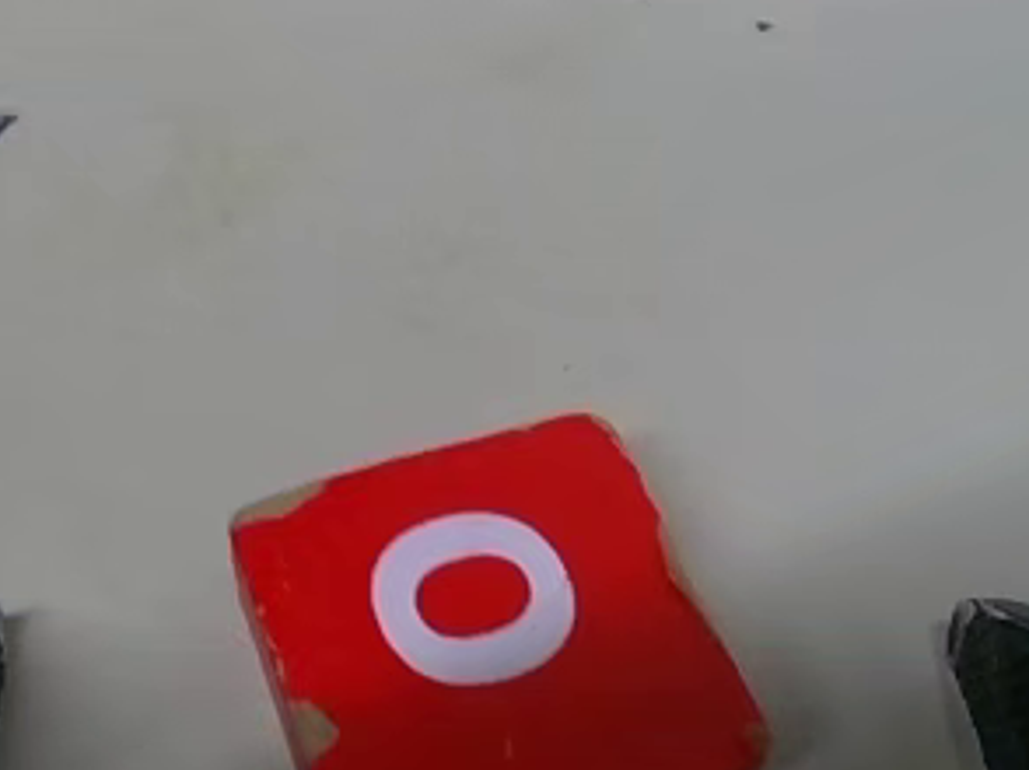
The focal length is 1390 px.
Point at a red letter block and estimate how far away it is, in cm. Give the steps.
Location: (512, 698)
Edges: (286, 722), (685, 592)
Size in pixels = √((685 - 286)² + (722 - 592)²) = 420 px
Actual size ≈ 3.0 cm
Depth = focal length × actual size / size in pixels = 1390 × 3.0 / 420 = 9.9 cm
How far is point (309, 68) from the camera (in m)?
0.141
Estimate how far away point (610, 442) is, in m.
0.107
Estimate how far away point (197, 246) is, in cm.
12.8
